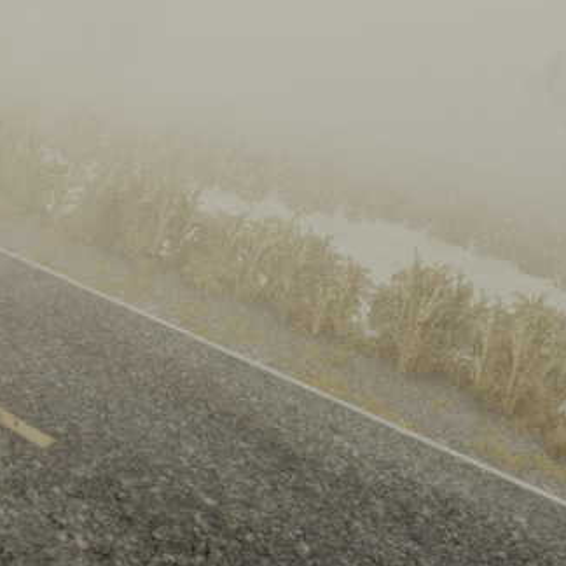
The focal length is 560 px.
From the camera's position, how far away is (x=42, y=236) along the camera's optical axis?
12.2m

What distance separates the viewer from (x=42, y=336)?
8.11 meters

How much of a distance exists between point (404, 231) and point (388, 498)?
19.1 m

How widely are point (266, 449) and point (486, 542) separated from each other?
8.40 feet

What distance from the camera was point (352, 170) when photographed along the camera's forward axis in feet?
110

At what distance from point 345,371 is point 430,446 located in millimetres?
2116

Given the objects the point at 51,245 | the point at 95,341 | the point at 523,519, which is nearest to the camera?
the point at 523,519

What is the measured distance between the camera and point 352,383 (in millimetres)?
9994

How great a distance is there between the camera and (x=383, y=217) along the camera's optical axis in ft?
79.7

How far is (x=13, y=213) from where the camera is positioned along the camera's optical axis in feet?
42.1

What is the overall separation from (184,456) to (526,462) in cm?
533

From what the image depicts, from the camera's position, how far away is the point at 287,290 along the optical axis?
36.9 feet

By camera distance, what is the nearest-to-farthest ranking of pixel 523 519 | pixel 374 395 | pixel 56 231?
pixel 523 519 < pixel 374 395 < pixel 56 231

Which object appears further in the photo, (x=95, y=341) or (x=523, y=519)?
(x=95, y=341)

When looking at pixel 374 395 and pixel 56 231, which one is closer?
pixel 374 395

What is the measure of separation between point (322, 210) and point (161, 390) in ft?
53.9

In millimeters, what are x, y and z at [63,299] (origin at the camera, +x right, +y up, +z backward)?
(-3721, -230, -9386)

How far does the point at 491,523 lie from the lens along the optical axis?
7363 millimetres

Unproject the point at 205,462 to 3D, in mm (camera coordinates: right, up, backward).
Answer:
(-908, -1935, -6749)

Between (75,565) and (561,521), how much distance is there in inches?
230

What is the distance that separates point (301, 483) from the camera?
22.7 ft

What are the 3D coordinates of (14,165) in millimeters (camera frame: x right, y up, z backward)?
(-7067, 3111, -13857)

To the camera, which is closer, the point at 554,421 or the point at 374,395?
the point at 374,395
